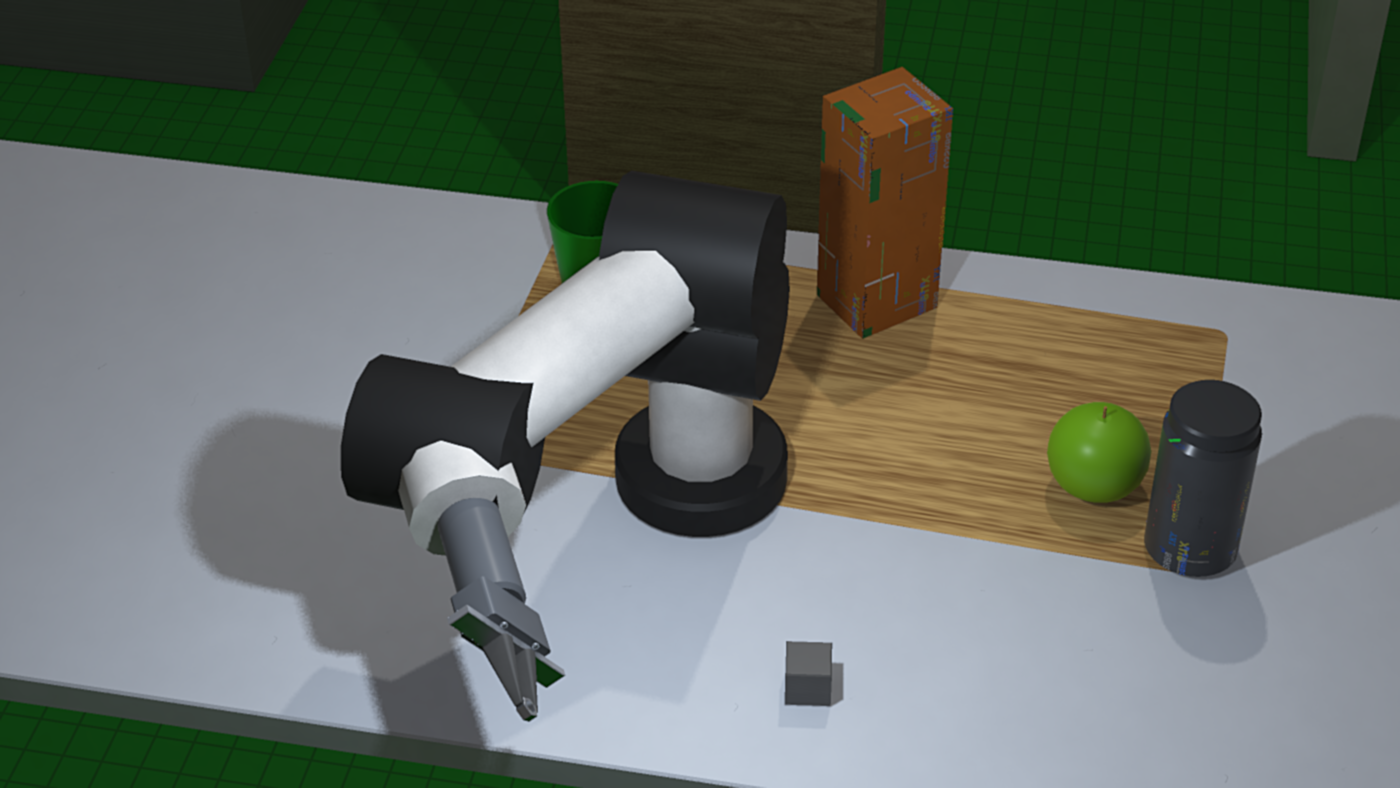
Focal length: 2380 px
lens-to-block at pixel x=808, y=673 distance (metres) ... 1.67
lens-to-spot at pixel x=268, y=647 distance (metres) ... 1.73
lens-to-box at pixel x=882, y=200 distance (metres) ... 1.90
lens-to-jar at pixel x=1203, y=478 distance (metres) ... 1.70
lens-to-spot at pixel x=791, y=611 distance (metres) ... 1.75
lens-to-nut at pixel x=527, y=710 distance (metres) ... 1.46
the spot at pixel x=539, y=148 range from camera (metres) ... 3.78
